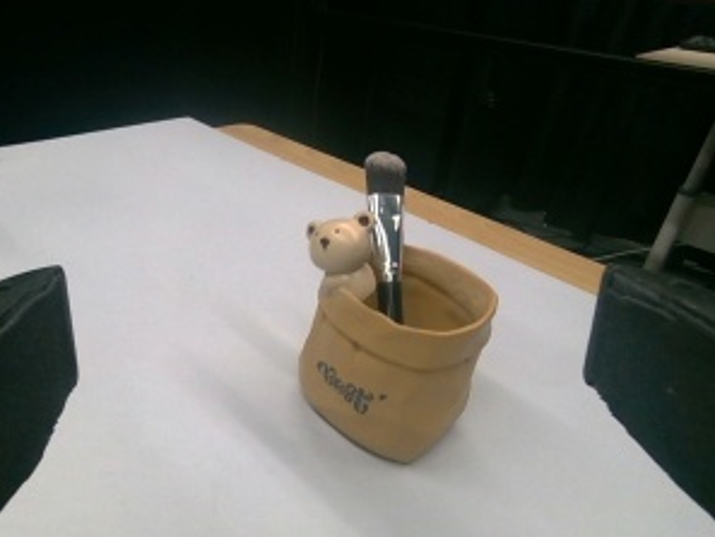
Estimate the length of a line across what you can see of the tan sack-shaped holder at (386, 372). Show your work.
Actual size ≈ 9.9 cm
Edges: (360, 443), (428, 250)
Apparent size = √((428 − 360)² + (443 − 250)²) = 205 px
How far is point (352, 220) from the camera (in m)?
0.23
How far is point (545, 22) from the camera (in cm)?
168.2
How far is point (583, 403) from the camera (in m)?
0.29
